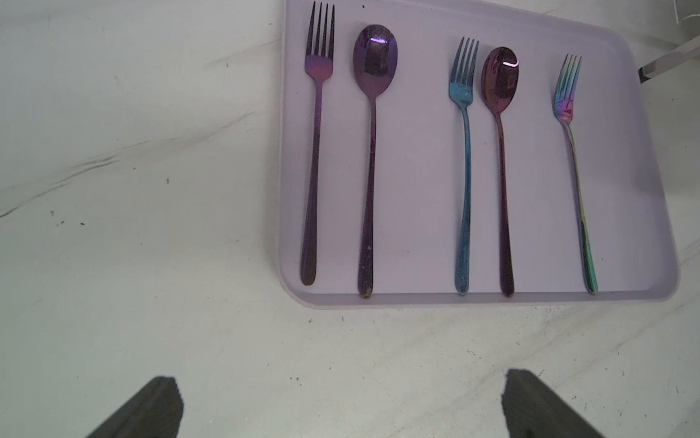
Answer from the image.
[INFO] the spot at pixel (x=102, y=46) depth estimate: 0.22 meters.
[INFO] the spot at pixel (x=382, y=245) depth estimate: 0.27 meters.
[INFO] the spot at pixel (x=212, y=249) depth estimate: 0.23 meters.
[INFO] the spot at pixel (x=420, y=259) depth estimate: 0.28 meters.
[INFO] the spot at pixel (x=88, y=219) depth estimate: 0.21 meters.
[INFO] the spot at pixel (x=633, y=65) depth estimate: 0.39 meters.
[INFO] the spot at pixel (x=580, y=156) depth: 0.35 meters.
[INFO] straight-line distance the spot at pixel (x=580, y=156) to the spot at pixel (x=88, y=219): 0.43 meters.
